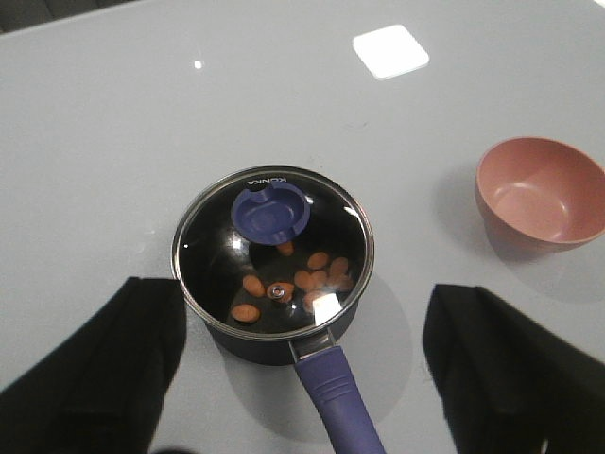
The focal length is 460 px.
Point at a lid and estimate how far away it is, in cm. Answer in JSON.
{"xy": [274, 243], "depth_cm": 34.5}
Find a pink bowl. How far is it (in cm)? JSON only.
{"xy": [539, 186], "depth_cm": 51.5}
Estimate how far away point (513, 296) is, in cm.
46.0
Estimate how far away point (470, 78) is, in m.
0.653
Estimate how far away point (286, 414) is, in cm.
39.9
